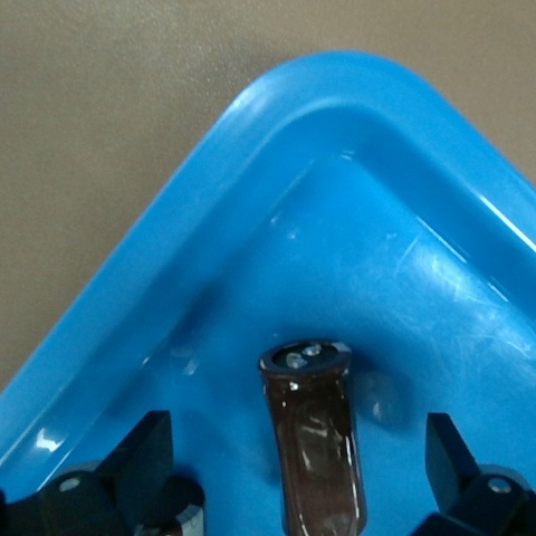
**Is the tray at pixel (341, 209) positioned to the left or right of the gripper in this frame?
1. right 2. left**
1

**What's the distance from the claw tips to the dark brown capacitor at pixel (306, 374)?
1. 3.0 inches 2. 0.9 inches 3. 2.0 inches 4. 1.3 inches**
3

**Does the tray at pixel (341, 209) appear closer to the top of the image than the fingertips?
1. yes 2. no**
1

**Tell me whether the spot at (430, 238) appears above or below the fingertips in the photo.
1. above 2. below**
1

